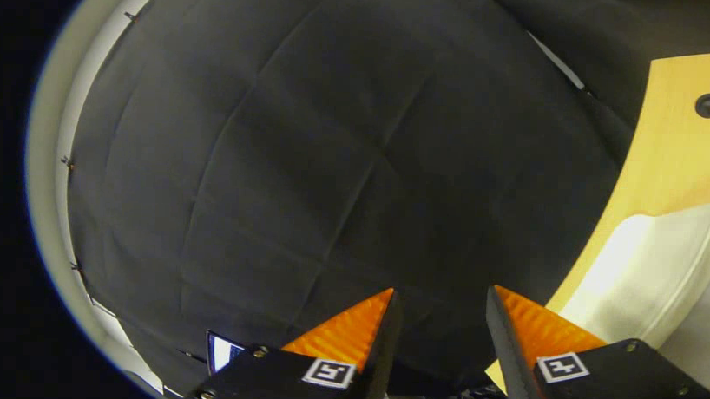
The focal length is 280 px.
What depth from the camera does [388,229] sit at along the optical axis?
740 millimetres

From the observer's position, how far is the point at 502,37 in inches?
22.71

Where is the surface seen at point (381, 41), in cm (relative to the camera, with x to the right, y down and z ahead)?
(3.8, -45.2, 61.3)

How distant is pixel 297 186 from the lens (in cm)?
70.2

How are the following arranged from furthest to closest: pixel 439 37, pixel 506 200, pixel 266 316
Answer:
pixel 266 316, pixel 506 200, pixel 439 37

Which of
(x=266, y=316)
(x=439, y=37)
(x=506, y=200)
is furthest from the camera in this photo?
(x=266, y=316)

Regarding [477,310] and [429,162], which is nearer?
[429,162]

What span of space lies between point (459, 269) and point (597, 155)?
24.39 inches

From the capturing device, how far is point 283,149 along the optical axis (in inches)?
26.78

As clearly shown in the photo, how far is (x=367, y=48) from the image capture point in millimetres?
620

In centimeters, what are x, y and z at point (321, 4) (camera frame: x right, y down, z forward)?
(-13.9, -57.1, 58.5)

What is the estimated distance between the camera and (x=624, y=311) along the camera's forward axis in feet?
0.749

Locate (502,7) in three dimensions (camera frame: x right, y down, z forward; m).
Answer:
(0.361, -0.619, 0.536)

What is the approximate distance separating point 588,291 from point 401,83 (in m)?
0.653

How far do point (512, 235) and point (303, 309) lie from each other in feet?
2.227

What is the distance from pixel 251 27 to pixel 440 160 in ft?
2.232

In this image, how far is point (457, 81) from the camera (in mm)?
631

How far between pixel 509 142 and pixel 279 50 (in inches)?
26.79

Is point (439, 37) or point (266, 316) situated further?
point (266, 316)

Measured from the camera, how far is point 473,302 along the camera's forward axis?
0.805 meters

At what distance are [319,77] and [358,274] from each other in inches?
23.38

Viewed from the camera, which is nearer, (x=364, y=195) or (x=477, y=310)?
(x=364, y=195)

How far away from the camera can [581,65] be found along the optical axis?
1.768ft
